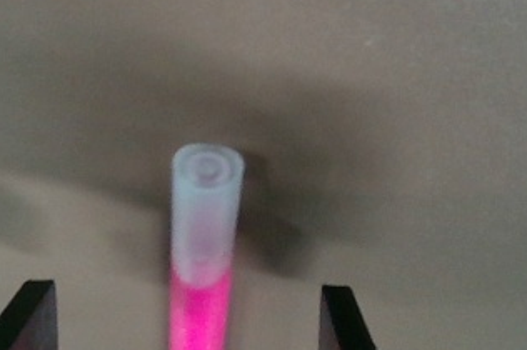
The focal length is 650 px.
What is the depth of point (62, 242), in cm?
17.3
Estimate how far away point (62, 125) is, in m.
0.146
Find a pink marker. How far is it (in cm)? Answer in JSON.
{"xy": [200, 330], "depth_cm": 17.6}
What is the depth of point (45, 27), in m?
0.130
